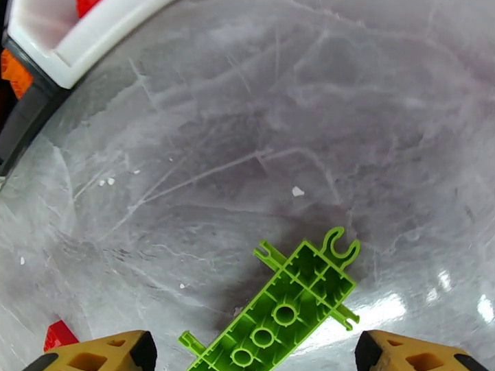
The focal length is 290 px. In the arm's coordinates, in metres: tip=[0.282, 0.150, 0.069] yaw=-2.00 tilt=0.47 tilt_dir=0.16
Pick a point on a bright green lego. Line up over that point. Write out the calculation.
Bright green lego: pixel (305, 292)
Where the gripper would land: (280, 305)
Error right in the picture ~ 0.011 m
Error up in the picture ~ 0.005 m
Picture right, in the arm's axes = (cos(yaw), sin(yaw)) = (cos(-2.00), sin(-2.00)) = (-0.416, -0.909)
Picture up, in the arm's axes = (-sin(yaw), cos(yaw)) = (0.909, -0.416)
Move = error right * picture right + error up * picture up = 0.011 * (-0.416, -0.909) + 0.005 * (0.909, -0.416) = (0.000, -0.012) m
Target = tip + move = (0.282, 0.150) + (0.000, -0.012) = (0.282, 0.138) m
Length of the move = sqrt(0.000**2 + (-0.012)**2) = 0.012 m
Lined up before the move (within 0.02 m)? 0.012 < 0.02, so yes
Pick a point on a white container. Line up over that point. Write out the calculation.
White container: pixel (65, 44)
Where the gripper would land: (280, 305)
Error right in the picture ~ -0.126 m
Error up in the picture ~ 0.145 m
Picture right, in the arm's axes = (cos(yaw), sin(yaw)) = (cos(-2.00), sin(-2.00)) = (-0.416, -0.909)
Picture up, in the arm's axes = (-sin(yaw), cos(yaw)) = (0.909, -0.416)
Move = error right * picture right + error up * picture up = -0.126 * (-0.416, -0.909) + 0.145 * (0.909, -0.416) = (0.184, 0.054) m
Target = tip + move = (0.282, 0.150) + (0.184, 0.054) = (0.466, 0.204) m
Length of the move = sqrt(0.184**2 + 0.054**2) = 0.192 m
Lined up before the move (within 0.02 m)? 0.192 >= 0.02, so no
